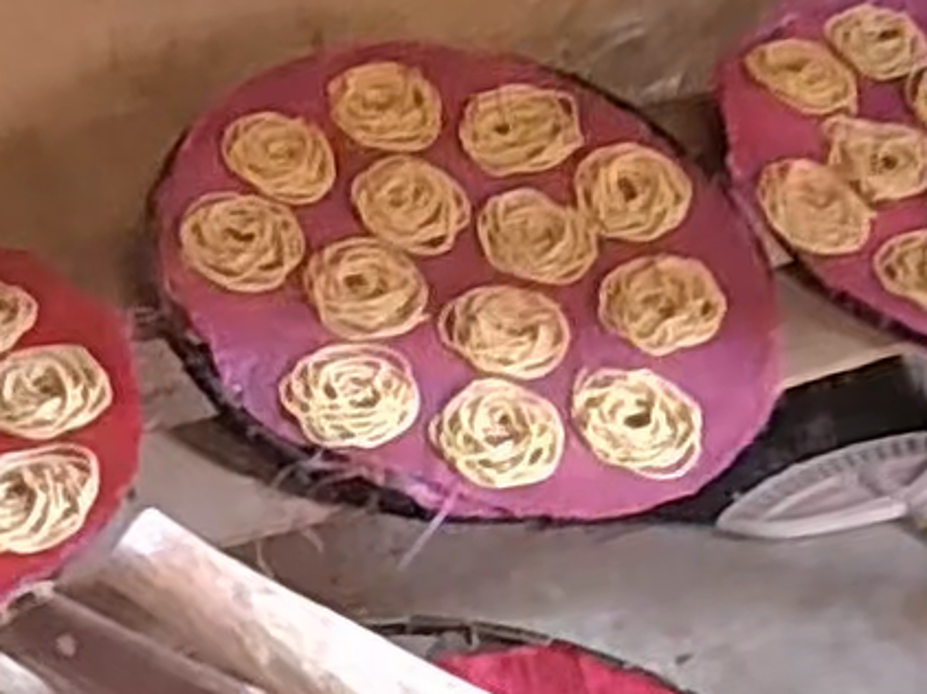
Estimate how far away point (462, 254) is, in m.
0.84
